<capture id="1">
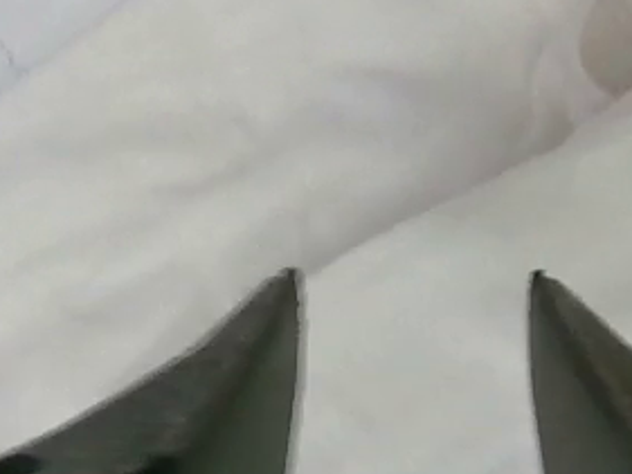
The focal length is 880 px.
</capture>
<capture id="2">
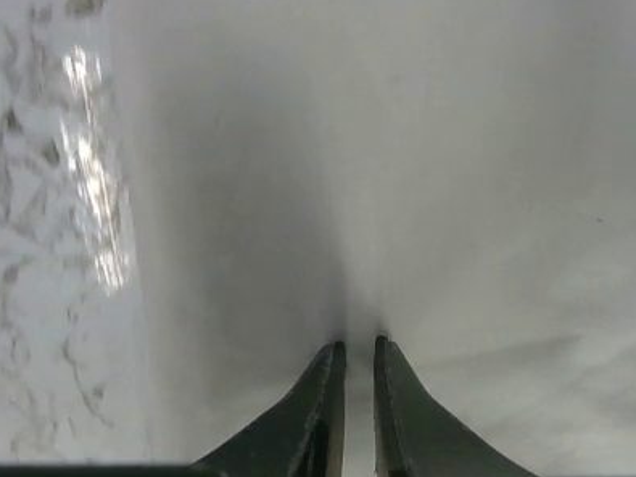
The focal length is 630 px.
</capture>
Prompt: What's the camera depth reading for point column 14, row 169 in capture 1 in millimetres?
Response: Around 290 mm.

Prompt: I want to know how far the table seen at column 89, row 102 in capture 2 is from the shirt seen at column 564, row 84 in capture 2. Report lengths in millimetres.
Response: The distance is about 99 mm.

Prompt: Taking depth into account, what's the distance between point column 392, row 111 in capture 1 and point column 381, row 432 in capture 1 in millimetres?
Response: 91 mm or so.

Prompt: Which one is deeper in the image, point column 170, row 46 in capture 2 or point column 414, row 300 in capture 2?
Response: Farther: point column 414, row 300 in capture 2

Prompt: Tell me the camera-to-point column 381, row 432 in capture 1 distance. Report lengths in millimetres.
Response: I'd say 250 mm.

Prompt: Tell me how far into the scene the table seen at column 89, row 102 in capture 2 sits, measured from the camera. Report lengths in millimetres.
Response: Somewhere near 128 mm.

